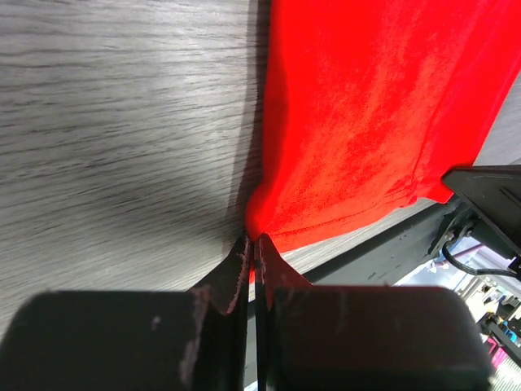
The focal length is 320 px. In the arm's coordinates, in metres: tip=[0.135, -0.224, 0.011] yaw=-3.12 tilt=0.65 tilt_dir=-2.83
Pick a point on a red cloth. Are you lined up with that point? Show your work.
Red cloth: at (386, 91)
Where the gripper would land if it went straight down: (252, 234)
Error right in the image ≈ 0.073 m
Error up in the image ≈ 0.053 m
Image right, in the arm's axes = (cos(yaw), sin(yaw)) = (cos(-3.12), sin(-3.12)) = (-1.000, -0.022)
Image up, in the arm's axes = (-sin(yaw), cos(yaw)) = (0.022, -1.000)
Move = error right * image right + error up * image up = 0.073 * (-1.000, -0.022) + 0.053 * (0.022, -1.000) = (-0.072, -0.055) m
Target = tip + move = (0.135, -0.224) + (-0.072, -0.055) = (0.063, -0.279) m
Length of the move = sqrt((-0.072)^2 + (-0.055)^2) = 0.091 m
Lined up (within 0.02 m)? 0.091 >= 0.02, so no
